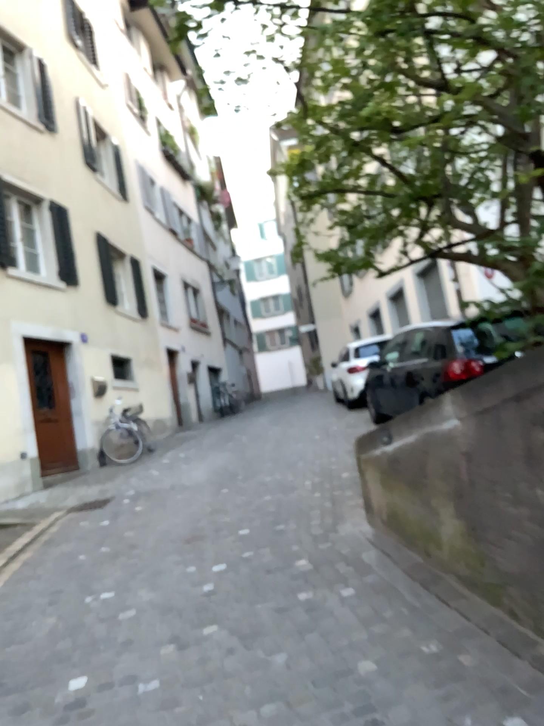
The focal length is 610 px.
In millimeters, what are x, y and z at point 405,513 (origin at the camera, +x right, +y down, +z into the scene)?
(836, 982, 3814)

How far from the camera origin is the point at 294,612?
328 cm

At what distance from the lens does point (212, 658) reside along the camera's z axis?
298cm

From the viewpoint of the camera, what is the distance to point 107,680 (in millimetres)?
2969

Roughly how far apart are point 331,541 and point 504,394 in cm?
188

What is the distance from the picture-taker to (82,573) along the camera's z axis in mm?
4613

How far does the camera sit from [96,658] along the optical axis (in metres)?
3.21

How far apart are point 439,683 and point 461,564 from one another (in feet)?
2.72

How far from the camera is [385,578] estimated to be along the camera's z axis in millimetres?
3498

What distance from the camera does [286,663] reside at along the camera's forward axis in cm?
280

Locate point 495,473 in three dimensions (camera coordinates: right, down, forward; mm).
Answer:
(1040, 547, 2834)

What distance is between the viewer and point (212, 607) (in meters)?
3.54

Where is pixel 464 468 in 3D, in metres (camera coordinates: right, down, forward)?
(0.98, 0.57, 3.10)

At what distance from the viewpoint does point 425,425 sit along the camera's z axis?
137 inches
